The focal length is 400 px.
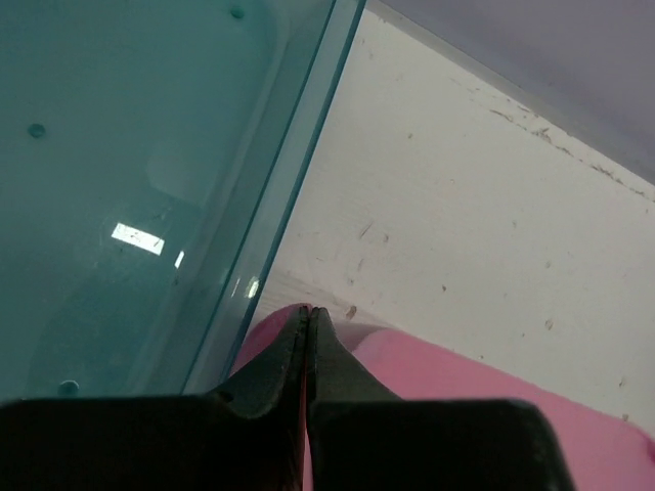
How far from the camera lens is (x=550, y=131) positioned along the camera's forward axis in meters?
0.33

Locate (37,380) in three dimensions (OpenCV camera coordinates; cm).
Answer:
(-14.6, 6.5, 19.4)

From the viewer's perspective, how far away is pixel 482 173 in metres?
0.30

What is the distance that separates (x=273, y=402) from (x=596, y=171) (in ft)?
1.21

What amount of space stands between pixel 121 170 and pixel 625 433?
41.4cm

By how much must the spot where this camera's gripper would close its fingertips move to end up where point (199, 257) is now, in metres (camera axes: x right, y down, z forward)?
(-0.068, -0.020, 0.076)

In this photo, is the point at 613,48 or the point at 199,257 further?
the point at 613,48

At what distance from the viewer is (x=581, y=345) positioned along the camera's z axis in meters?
0.31

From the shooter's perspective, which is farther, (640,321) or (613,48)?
(640,321)

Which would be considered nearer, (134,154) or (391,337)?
(134,154)

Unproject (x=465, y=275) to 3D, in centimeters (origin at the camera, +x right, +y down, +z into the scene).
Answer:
(9.3, 1.9, 28.4)

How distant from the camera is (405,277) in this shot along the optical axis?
0.27m

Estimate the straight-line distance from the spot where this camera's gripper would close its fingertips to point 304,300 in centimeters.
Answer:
9.7

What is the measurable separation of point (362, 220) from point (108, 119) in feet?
0.52

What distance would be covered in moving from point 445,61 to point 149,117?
213 mm

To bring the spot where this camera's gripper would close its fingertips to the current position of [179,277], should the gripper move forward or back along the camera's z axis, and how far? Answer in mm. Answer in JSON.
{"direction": "forward", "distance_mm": 72}

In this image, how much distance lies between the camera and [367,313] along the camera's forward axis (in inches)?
10.11

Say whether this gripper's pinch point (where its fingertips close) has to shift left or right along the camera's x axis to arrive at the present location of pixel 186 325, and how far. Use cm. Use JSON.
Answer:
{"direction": "left", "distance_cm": 7.3}

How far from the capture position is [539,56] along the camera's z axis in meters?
0.29

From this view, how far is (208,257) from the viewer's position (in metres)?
0.23

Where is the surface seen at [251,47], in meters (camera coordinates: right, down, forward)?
(-0.051, -0.125, 0.246)

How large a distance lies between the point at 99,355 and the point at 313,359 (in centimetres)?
16.1

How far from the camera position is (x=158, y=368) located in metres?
0.21

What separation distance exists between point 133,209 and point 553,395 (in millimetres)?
316

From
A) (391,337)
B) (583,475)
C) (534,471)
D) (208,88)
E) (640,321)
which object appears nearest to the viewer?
(534,471)

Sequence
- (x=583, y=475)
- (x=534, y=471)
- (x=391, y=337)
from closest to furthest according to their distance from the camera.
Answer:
(x=534, y=471) → (x=391, y=337) → (x=583, y=475)

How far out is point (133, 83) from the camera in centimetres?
22.1
